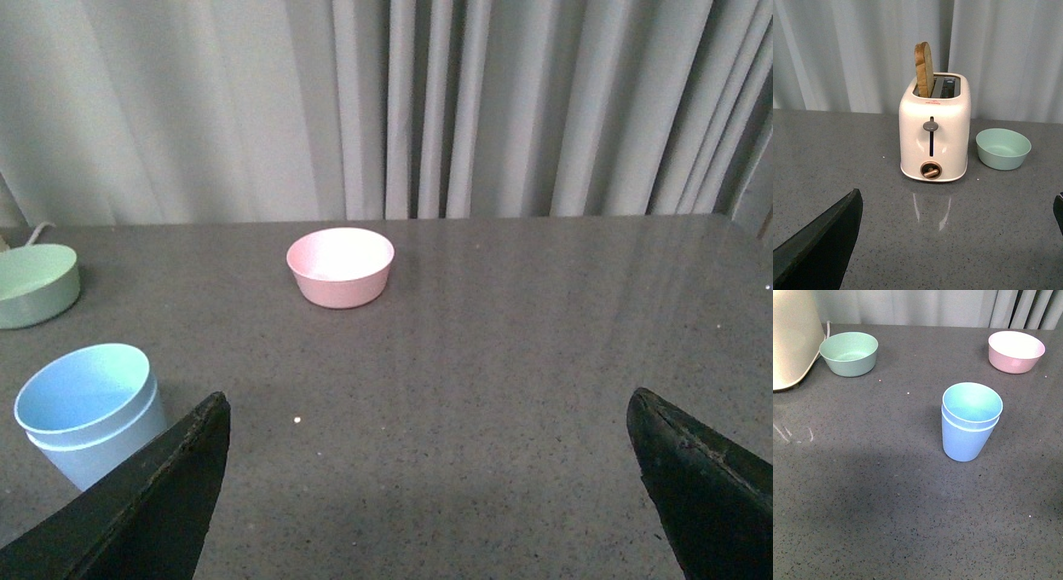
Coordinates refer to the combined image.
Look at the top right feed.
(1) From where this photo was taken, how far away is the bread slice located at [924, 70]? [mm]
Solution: About 431 millimetres from the camera.
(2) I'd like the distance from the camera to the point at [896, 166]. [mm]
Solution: Roughly 528 millimetres from the viewpoint.
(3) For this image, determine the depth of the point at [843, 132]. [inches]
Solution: I'd estimate 26 inches.
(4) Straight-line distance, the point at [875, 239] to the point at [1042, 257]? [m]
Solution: It comes to 0.25 metres.
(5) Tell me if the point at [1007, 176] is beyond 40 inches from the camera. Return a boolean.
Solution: false
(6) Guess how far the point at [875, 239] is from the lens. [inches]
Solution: 14 inches from the camera.
